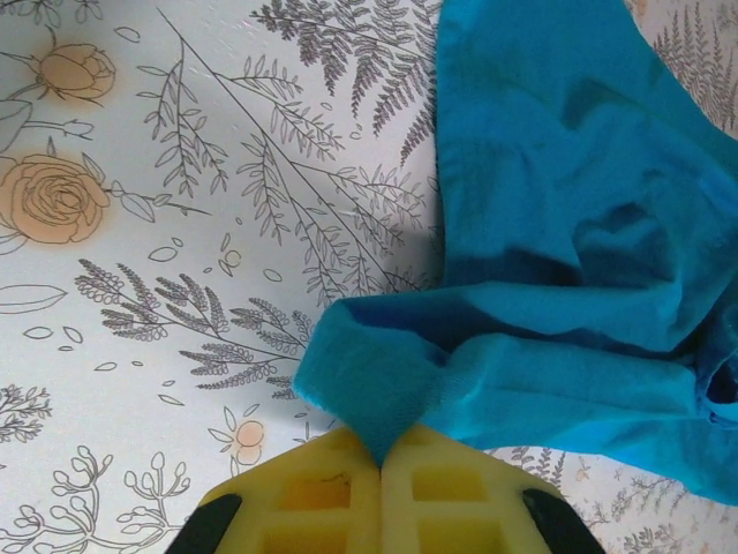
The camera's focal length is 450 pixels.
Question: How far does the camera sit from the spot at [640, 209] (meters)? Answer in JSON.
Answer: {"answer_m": 0.296}

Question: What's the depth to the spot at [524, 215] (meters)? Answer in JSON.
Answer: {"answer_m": 0.227}

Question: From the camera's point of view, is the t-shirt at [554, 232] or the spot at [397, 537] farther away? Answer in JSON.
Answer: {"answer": "t-shirt at [554, 232]"}

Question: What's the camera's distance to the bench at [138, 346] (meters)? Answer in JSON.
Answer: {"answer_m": 0.149}

